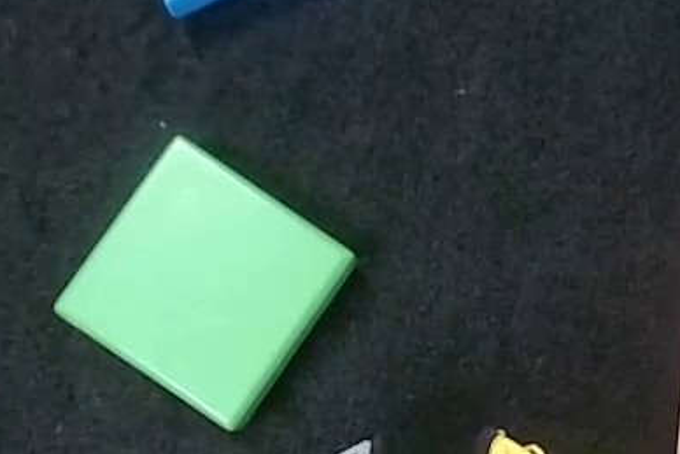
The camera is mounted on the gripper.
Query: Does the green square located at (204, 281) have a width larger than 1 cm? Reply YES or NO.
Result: YES
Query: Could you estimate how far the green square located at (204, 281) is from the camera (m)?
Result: 0.127 m
